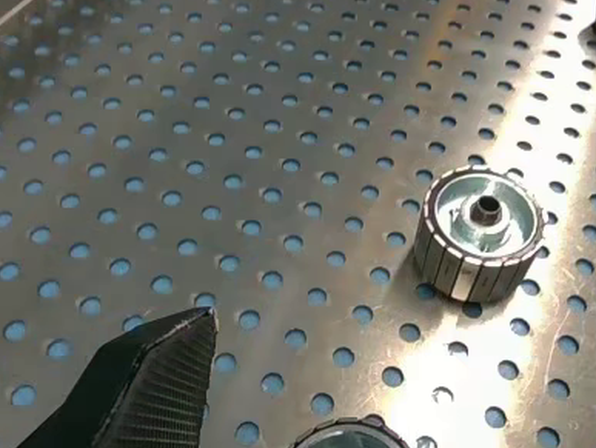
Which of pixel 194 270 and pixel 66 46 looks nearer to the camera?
pixel 194 270

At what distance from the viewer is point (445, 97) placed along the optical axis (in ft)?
0.770

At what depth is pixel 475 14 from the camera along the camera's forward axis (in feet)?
0.878

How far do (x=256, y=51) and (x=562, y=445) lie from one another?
185 mm

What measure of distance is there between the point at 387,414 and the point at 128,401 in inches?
4.19

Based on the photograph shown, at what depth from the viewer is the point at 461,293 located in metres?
0.180

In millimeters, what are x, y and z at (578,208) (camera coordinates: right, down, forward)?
(98, -5, 204)

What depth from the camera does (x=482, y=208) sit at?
6.73 inches

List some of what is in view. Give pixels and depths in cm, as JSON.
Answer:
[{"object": "roller", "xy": [481, 228], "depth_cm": 16.9}]

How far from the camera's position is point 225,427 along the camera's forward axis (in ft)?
0.534

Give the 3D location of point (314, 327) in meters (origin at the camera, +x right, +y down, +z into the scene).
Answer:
(0.005, 0.031, 0.180)

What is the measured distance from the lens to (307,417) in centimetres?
16.4

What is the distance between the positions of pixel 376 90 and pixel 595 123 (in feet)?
0.286

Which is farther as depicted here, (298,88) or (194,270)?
(298,88)

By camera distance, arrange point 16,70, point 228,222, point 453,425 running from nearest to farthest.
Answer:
1. point 453,425
2. point 228,222
3. point 16,70

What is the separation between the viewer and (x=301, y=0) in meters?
0.273

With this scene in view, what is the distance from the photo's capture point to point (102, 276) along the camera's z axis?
0.631 feet

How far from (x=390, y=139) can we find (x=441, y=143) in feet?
0.062
